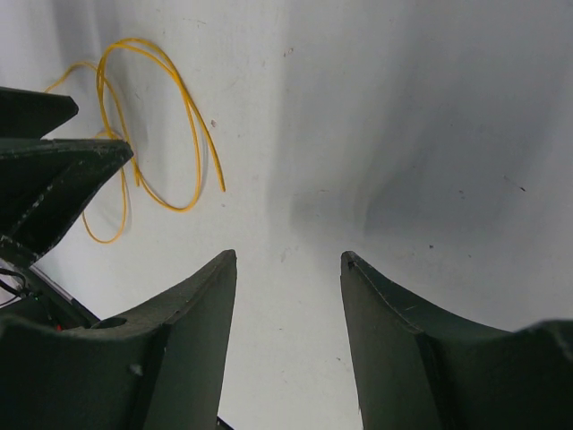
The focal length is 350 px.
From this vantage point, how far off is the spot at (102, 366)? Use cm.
Around 4.8 cm.
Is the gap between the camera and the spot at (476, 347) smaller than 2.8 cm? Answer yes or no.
no
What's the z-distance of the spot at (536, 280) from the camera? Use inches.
4.7 in from the camera.
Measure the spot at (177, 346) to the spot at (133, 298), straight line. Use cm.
Approximately 27.7 cm.
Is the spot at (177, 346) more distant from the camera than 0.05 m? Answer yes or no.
yes
